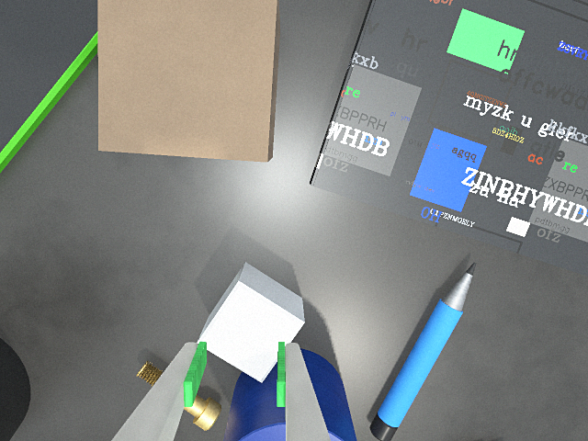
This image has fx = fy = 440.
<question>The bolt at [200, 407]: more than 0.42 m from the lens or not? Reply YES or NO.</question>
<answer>NO</answer>
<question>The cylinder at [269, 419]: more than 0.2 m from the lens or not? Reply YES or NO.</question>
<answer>NO</answer>
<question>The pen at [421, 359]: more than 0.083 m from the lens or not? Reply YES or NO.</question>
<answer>YES</answer>
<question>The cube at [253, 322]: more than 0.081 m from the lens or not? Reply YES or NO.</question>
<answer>YES</answer>
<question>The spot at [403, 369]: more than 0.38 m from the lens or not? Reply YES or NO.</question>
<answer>NO</answer>
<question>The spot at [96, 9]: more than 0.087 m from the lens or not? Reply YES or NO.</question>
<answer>YES</answer>
